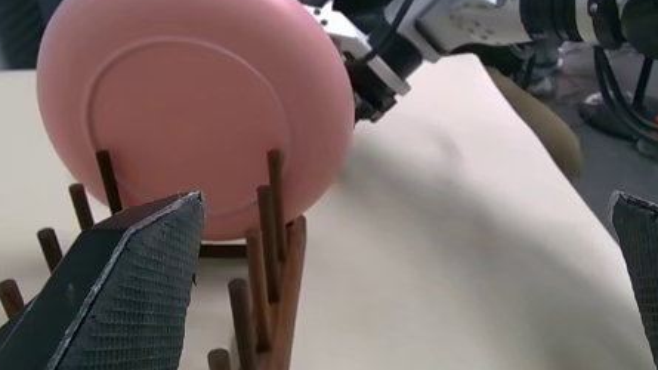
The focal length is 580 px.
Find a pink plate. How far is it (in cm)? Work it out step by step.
Pixel: (182, 65)
Opposite edges: (45, 36), (347, 148)
Span in the image = √((347 − 45)² + (148 − 36)²) = 322 px
Real span ≈ 18.0 cm
Distance = focal length × real span ÷ span in the image = 580 × 18.0 ÷ 322 = 32.4 cm
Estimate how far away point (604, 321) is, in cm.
34.6
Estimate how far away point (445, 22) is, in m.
0.441
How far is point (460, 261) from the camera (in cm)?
39.5
